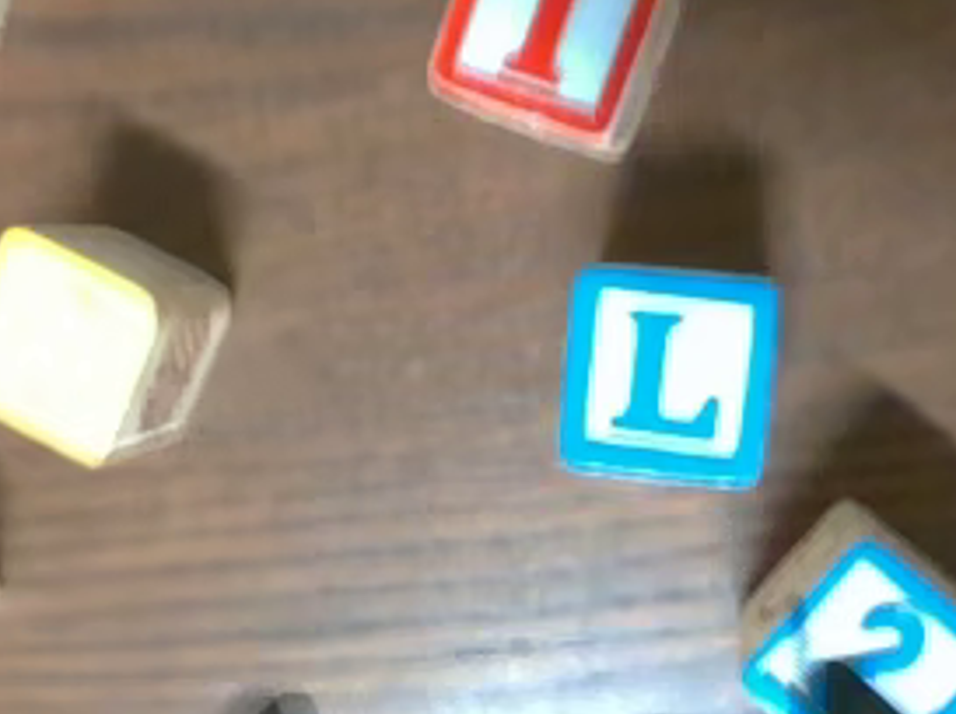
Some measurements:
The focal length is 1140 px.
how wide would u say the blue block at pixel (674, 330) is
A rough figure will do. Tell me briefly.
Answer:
0.03 meters or so.
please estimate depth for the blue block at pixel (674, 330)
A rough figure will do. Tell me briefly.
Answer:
0.17 meters from the camera.
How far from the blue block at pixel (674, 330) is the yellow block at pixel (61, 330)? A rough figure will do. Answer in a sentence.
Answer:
That's roughly 0.10 meters.
